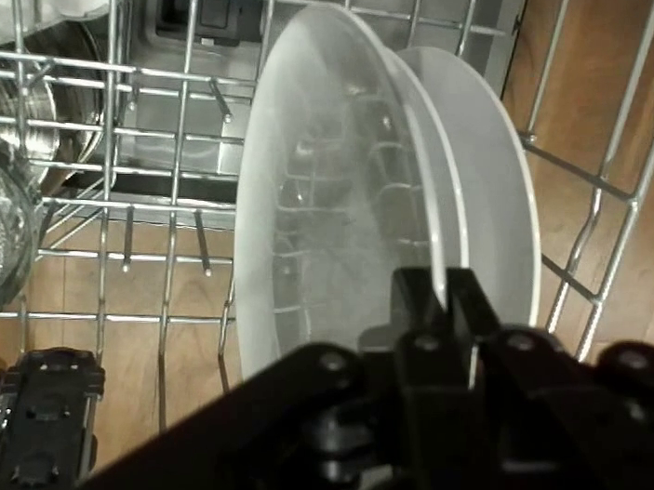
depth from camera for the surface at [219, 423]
4.1 in
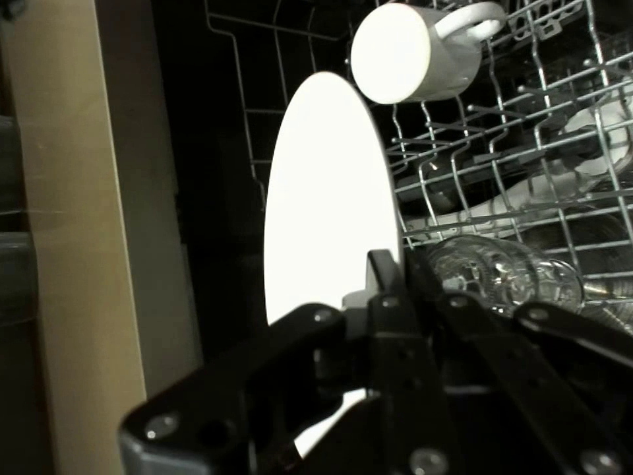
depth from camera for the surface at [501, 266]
12.1 in
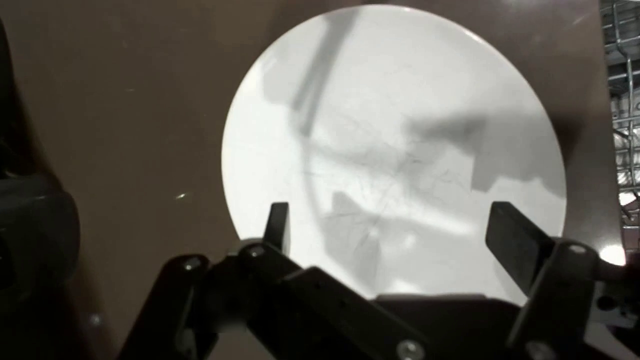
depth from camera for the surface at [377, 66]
8.0 in
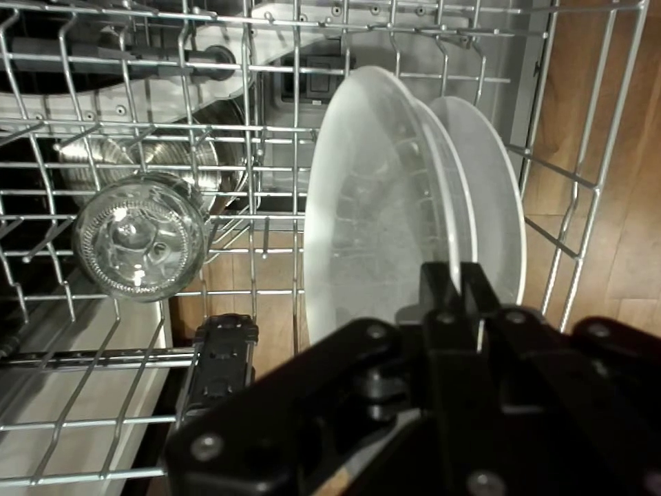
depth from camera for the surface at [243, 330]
19.6 in
